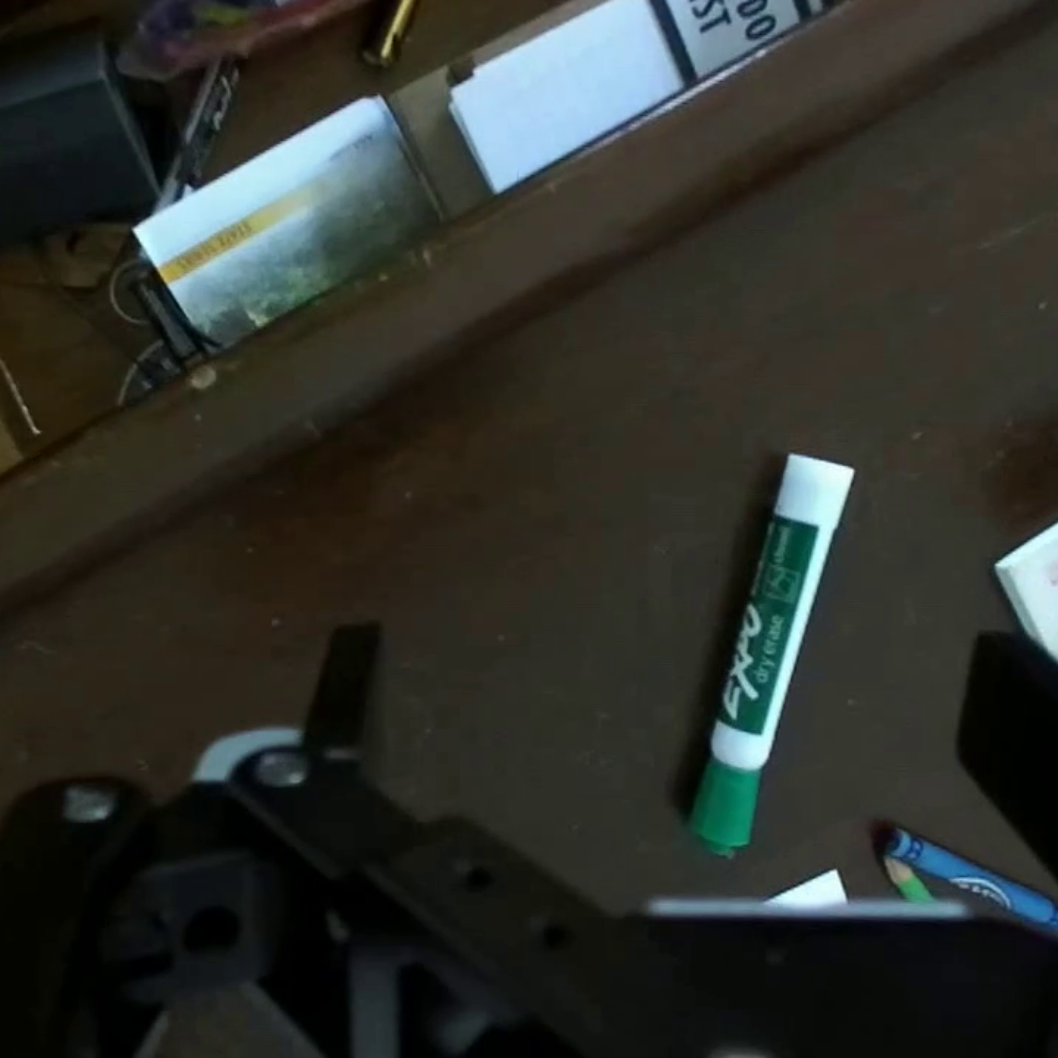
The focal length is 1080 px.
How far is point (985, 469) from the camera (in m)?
0.331
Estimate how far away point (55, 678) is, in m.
0.300
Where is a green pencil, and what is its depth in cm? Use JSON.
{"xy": [904, 876], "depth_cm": 35.0}
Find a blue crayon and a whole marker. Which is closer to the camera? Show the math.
Blue crayon: at (980, 876), depth ≈ 35.0 cm
Whole marker: at (776, 632), depth ≈ 31.1 cm
Depths: 31.1 < 35.0
Answer: whole marker
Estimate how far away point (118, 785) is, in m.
0.111
